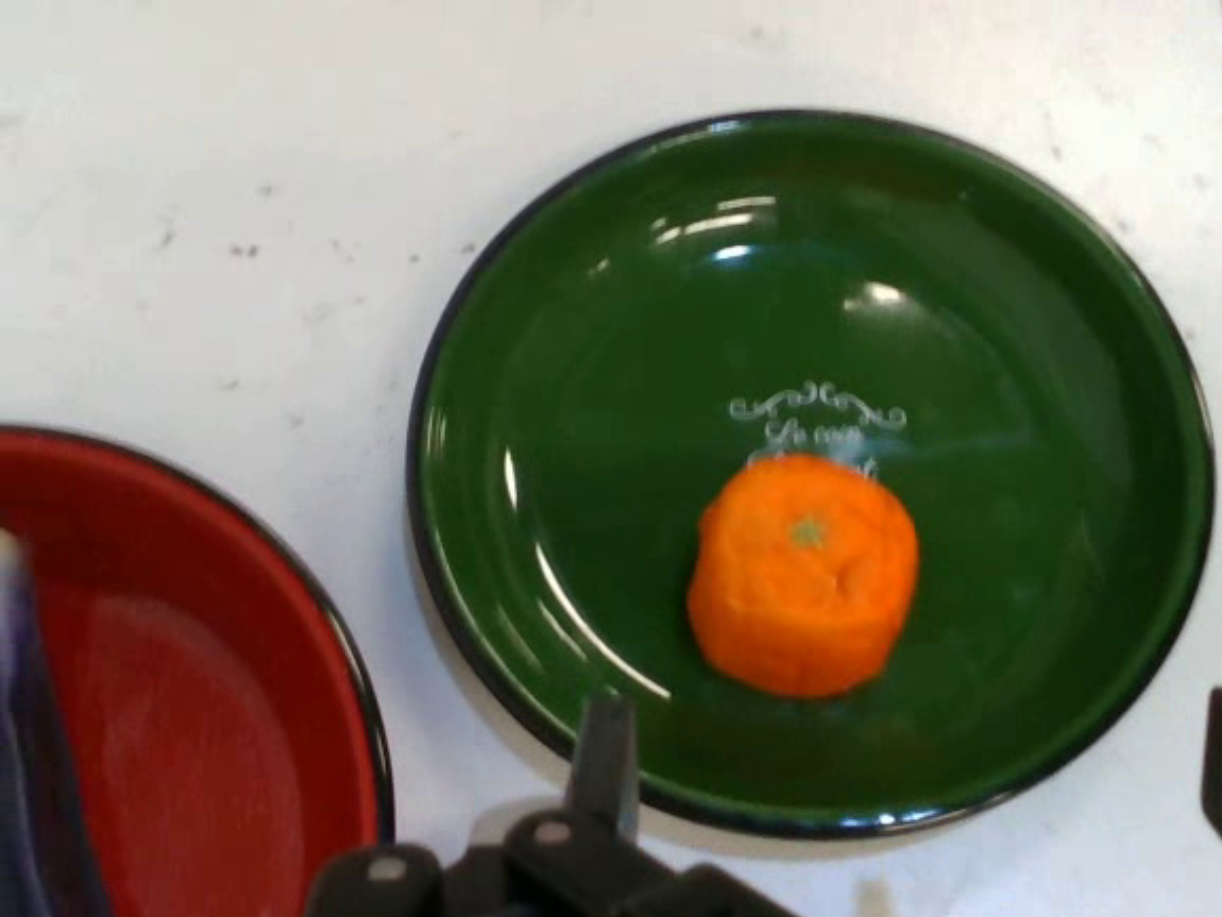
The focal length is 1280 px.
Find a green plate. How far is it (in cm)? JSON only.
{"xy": [1015, 295], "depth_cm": 40.1}
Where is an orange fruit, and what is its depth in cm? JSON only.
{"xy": [805, 572], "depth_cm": 32.6}
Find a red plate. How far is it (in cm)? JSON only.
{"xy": [191, 786], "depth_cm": 35.1}
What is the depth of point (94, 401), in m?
0.399
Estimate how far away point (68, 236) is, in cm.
42.2
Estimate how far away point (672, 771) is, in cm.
33.3
